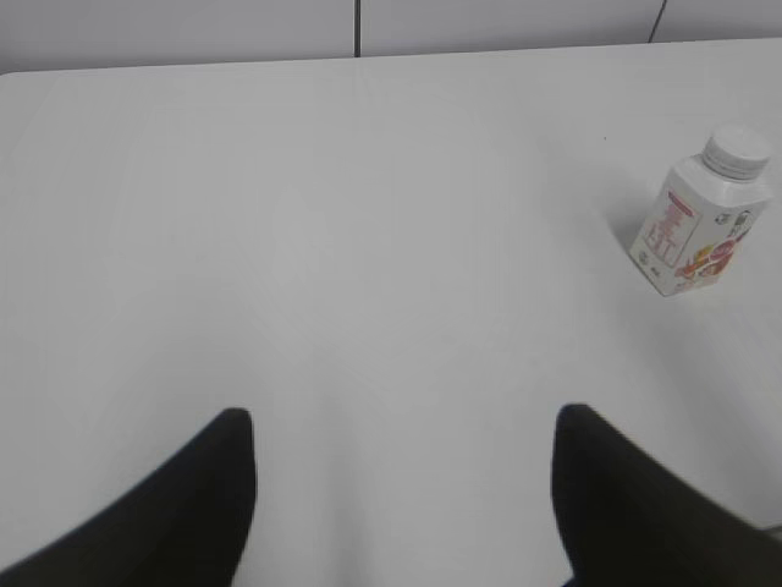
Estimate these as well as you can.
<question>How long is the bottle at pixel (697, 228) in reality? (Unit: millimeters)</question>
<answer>129</answer>
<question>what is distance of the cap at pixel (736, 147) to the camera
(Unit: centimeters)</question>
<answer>41.2</answer>
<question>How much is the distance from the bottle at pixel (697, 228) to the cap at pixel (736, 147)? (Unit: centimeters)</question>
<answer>5.9</answer>
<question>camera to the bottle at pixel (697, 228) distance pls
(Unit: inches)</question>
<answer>17.1</answer>
